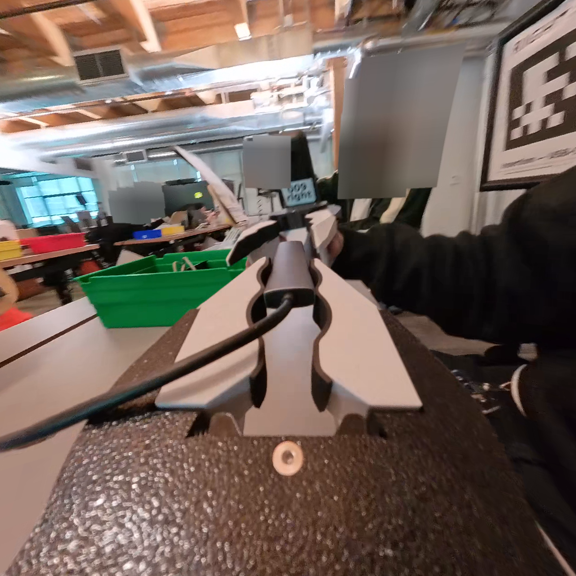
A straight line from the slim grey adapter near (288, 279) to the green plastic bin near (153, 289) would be 381 mm long.
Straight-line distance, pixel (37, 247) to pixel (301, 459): 2462 mm.
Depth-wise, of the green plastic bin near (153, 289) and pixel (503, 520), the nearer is pixel (503, 520).
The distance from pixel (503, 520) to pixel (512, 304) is 339 mm.
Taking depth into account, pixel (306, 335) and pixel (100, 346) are 333 mm apart.
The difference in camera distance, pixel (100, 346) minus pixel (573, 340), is 114 mm.
